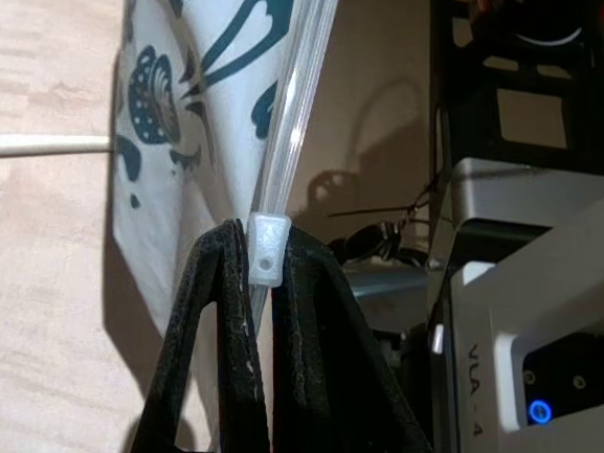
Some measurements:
Report the depth value at the spot at <65, 291>.
Approx. 27.1 cm.
I'm trying to figure out if the spot at <54, 400> or the spot at <54, 178> is closer to the camera. Which?
The spot at <54, 400>.
Need to know if the spot at <585, 173> is further from the camera than the spot at <481, 368>. Write 1 for yes and 0 for no.
1
Distance of the spot at <69, 299> from the lens?
Approx. 27.0 cm.
The spot at <13, 264> is how far from the camera?
Approx. 26.9 cm.
